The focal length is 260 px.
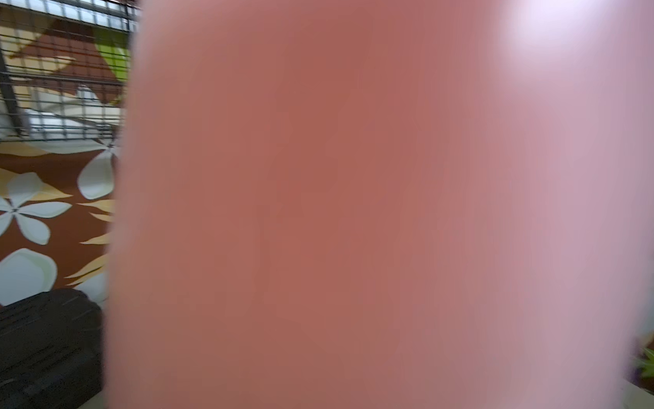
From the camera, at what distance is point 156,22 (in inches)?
2.22

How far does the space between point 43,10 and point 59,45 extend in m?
0.042

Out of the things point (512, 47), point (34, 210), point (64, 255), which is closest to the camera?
point (512, 47)

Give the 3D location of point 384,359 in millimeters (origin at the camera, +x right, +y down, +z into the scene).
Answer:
(12, 30, 56)

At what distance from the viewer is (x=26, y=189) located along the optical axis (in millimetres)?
303

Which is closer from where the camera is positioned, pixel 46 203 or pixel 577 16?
pixel 577 16

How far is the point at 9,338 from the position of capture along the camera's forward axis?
0.257 m

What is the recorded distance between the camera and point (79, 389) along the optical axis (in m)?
0.262

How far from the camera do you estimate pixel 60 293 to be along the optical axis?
0.316m

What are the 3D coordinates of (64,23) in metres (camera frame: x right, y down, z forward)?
(-0.290, -0.187, 0.265)

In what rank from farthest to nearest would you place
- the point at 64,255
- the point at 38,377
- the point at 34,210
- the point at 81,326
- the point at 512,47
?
the point at 64,255, the point at 34,210, the point at 81,326, the point at 38,377, the point at 512,47

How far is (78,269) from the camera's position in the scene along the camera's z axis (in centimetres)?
37.7

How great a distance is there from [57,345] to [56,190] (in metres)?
0.186

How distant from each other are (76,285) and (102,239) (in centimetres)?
7.6

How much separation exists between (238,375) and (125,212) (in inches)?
1.79

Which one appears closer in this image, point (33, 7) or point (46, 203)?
point (33, 7)

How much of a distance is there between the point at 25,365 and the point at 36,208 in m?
0.182

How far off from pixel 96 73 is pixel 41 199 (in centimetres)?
17.1

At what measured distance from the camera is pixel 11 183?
0.291 m

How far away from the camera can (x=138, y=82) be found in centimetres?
5.9

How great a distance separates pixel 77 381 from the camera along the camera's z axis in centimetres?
25.8

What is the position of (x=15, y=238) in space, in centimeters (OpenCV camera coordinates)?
(-40.4, 4.2, 31.2)

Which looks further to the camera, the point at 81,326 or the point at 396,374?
the point at 81,326
